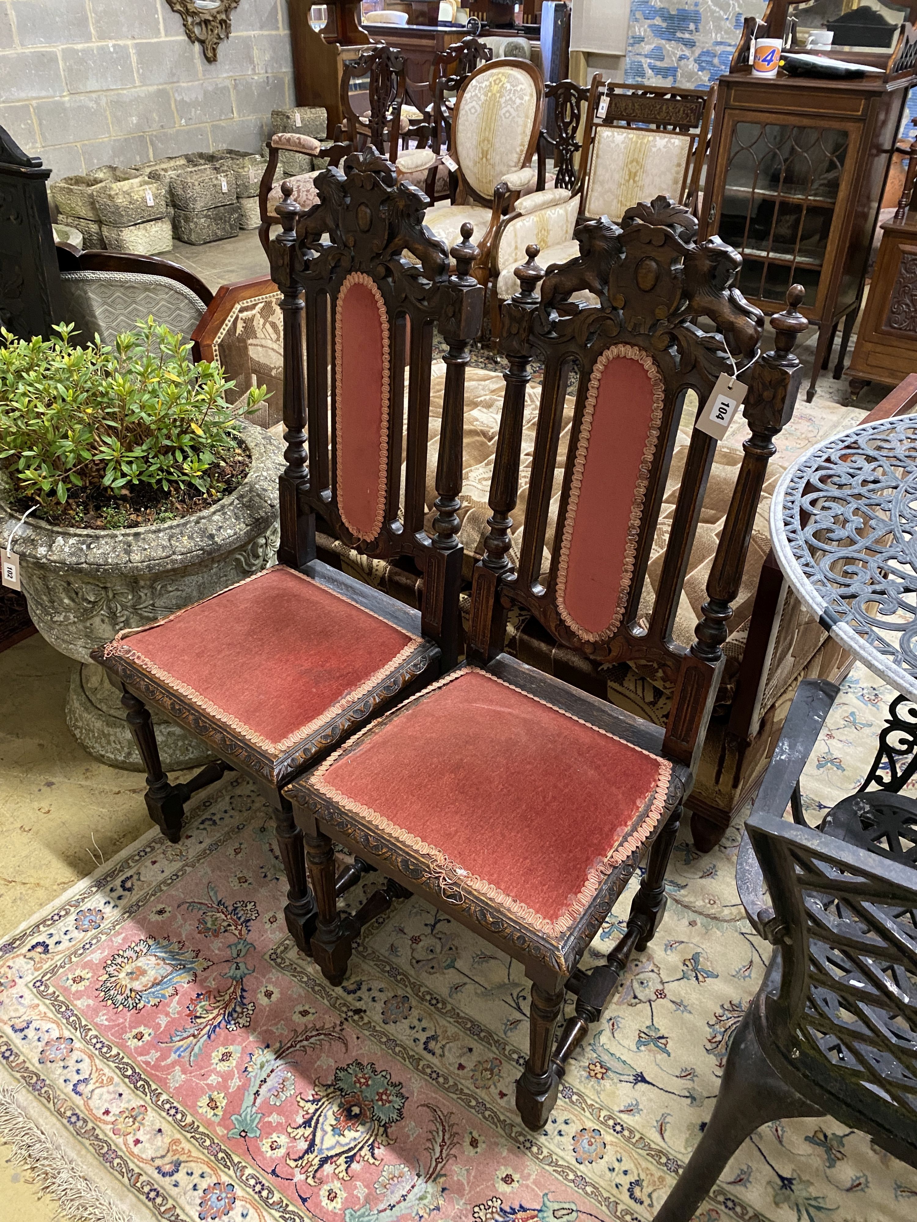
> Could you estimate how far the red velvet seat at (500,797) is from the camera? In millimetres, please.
1609 millimetres
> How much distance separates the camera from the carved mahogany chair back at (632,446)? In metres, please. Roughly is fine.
1.63 metres
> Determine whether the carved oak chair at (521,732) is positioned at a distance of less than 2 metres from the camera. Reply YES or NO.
YES
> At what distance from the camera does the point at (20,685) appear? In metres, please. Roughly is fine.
2.47 metres
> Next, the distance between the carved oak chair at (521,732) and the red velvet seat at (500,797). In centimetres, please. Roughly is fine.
13 centimetres
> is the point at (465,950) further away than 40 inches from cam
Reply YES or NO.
YES
